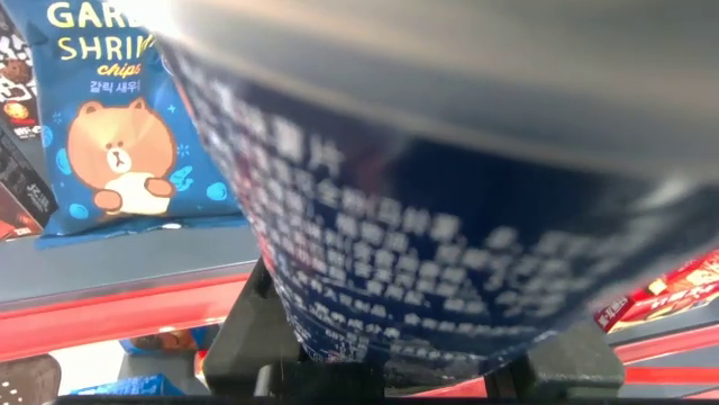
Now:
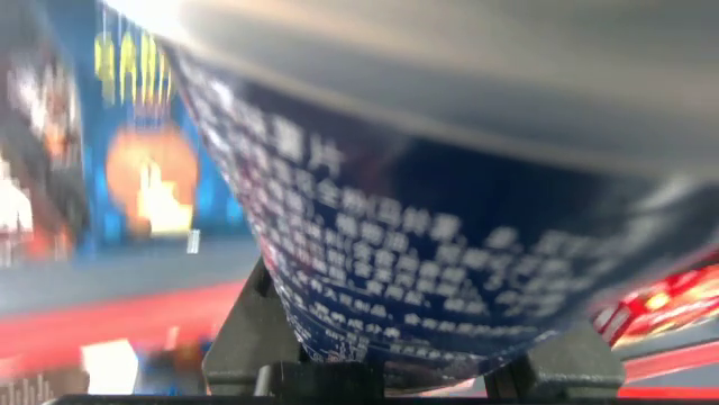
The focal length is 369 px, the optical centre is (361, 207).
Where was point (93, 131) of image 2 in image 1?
[54, 112]
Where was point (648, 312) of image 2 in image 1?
[646, 297]
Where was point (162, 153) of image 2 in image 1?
[133, 134]
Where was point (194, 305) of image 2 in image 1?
[175, 302]
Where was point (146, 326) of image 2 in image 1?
[122, 326]
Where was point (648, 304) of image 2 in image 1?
[647, 288]
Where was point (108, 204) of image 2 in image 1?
[74, 191]
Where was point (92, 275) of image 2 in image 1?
[61, 269]
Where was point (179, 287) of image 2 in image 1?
[157, 282]
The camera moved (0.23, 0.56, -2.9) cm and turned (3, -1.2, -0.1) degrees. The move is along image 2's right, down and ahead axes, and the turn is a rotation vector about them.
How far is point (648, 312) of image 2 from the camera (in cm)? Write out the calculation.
Same point in image 1: (646, 297)
Lens distortion: small
Without the rotation = (646, 297) rotated by (-3, 1.2, 0.1) degrees = (663, 320)
Parallax in x = 663 - 648 = 15 px
Pixels from centre = 663 - 361 = 302 px
Depth = (focal length * move right - pixels from centre * move ahead) / parallax = (369 * 0.23 - 302 * (-2.9)) / 15 = (84.87 - (-875.8)) / 15 = 960.67 / 15 = 64.0 cm
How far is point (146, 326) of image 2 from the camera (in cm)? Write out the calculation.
Same point in image 1: (122, 326)
Lens distortion: small
Without the rotation = (122, 326) rotated by (-3, 1.2, 0.1) degrees = (128, 346)
Parallax in y = 346 - 326 = 20 px
Pixels from centre = 346 - 207 = 139 px
Depth = (focal length * move down - pixels from centre * move ahead) / parallax = (369 * 0.56 - 139 * (-2.9)) / 20 = (206.64 - (-403.1)) / 20 = 609.74 / 20 = 30.5 cm
